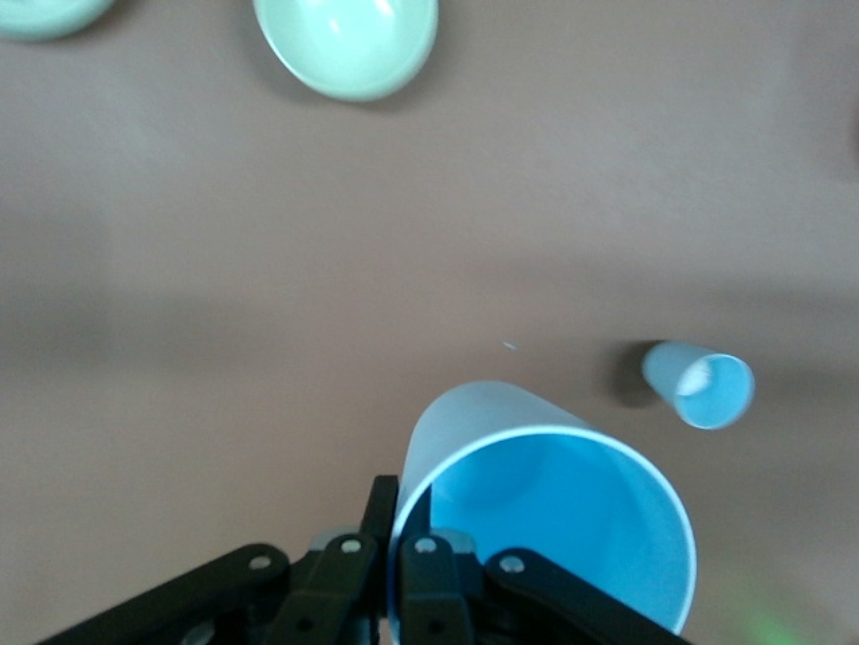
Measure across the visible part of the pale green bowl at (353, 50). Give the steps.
Physical size: about 12.1 cm
Opposite edges: (274, 50), (430, 50)
Size in the image = 430 - 274 = 156 px
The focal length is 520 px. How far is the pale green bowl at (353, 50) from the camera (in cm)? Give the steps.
Distance from the camera = focal length * physical size / size in the image = 520 * 12.1 / 156 = 40.3 cm
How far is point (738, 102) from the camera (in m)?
0.508
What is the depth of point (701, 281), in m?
0.552
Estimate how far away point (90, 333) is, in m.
0.483
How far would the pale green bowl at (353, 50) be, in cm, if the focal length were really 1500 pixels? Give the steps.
Distance from the camera = focal length * physical size / size in the image = 1500 * 12.1 / 156 = 116.3 cm
